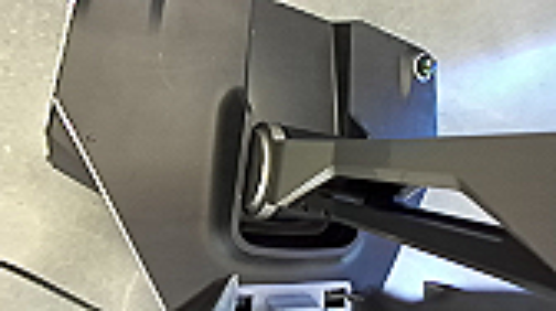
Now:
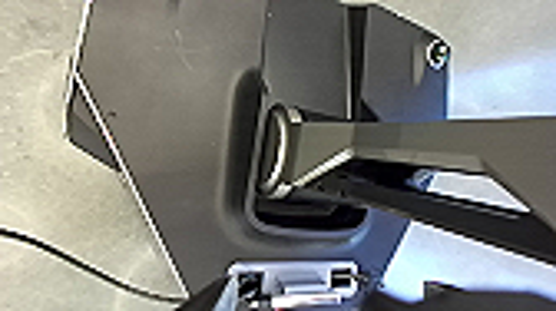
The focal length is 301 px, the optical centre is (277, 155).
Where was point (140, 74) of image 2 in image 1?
[121, 96]
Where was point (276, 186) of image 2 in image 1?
[261, 206]
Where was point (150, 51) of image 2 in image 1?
[131, 73]
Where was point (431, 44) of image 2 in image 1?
[418, 58]
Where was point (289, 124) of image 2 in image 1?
[272, 143]
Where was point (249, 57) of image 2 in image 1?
[233, 77]
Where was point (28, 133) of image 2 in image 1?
[13, 159]
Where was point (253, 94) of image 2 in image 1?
[236, 113]
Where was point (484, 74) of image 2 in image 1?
[474, 85]
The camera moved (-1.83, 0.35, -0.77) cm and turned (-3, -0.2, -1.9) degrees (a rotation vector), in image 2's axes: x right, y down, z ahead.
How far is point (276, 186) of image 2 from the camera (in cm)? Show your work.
Same point in image 1: (261, 206)
Lens distortion: small
Corrected for the turn = (261, 206) rotated by (3, 0.2, 1.9) degrees = (261, 189)
Parallax in x = 261 − 276 = -15 px
Pixels from centre = 261 − 277 = -16 px
Depth = (focal length × move right − pixels from centre × move ahead) ÷ parallax = (301 × (-1.83) − (-16) × (-0.77)) ÷ (-15) = (-550.83 − 12.32) ÷ (-15) = -563.15 ÷ (-15) = 37.5 cm
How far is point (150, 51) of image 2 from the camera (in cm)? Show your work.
Same point in image 1: (131, 73)
Lens distortion: small
Corrected for the turn = (131, 73) rotated by (3, 0.2, 1.9) degrees = (133, 51)
Parallax in x = 133 − 150 = -17 px
Pixels from centre = 133 − 277 = -144 px
Depth = (focal length × move right − pixels from centre × move ahead) ÷ parallax = (301 × (-1.83) − (-144) × (-0.77)) ÷ (-17) = (-550.83 − 110.88) ÷ (-17) = -661.71 ÷ (-17) = 38.9 cm
